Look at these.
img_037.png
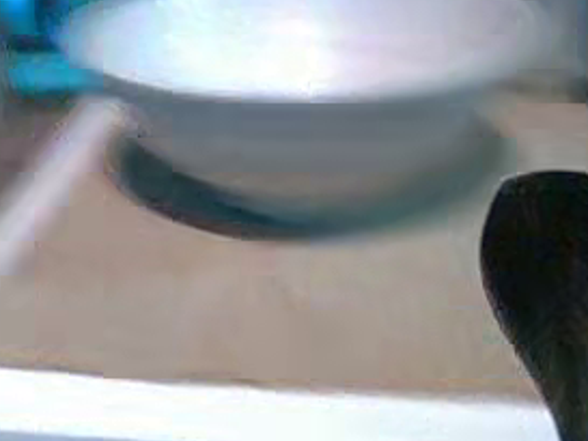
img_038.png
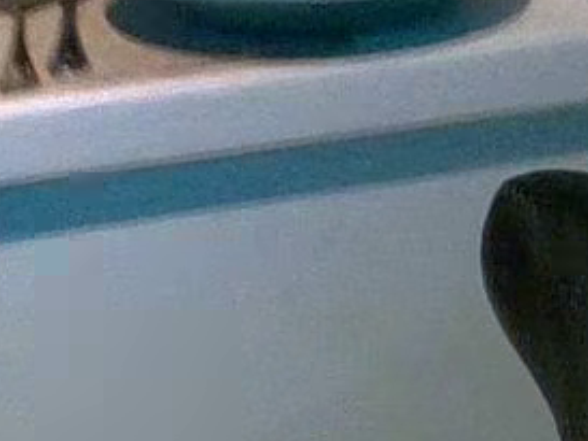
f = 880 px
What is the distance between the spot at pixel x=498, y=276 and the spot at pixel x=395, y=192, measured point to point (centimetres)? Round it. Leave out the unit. 34
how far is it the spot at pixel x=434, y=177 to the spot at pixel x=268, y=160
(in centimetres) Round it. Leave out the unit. 9
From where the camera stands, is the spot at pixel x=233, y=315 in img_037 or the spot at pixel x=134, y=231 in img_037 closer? spot at pixel x=233, y=315 in img_037
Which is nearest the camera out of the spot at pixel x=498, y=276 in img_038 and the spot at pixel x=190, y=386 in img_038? spot at pixel x=498, y=276 in img_038
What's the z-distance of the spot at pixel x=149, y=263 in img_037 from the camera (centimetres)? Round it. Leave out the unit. 30
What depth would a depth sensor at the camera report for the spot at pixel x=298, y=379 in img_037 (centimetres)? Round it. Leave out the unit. 25
